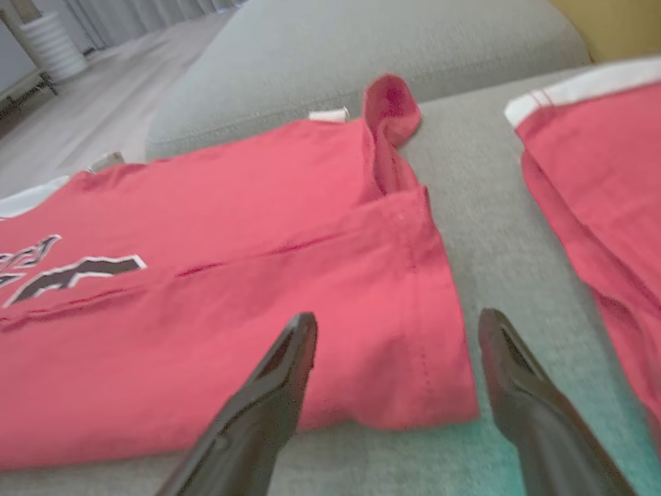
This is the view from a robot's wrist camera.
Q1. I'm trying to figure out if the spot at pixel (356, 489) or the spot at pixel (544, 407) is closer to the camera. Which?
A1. spot at pixel (544, 407)

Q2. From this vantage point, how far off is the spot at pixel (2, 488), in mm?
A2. 141

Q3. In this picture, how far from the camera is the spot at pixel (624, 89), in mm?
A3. 140

